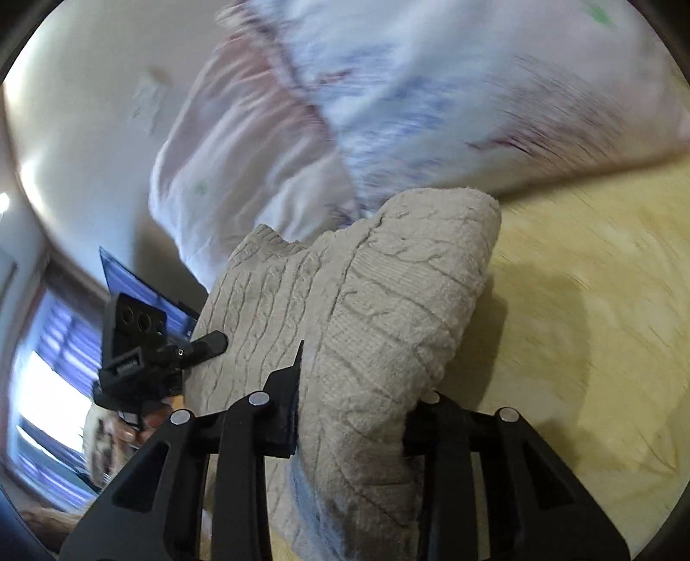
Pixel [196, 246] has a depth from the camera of 45.8cm.
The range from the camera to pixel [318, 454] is 6.6cm.
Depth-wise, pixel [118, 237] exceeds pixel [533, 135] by 70.4cm.
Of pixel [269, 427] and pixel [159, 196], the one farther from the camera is pixel [159, 196].
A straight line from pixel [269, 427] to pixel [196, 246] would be 48.5cm long.
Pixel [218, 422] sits 6.9cm from the camera.
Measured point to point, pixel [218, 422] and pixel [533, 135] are 25.1cm apart.
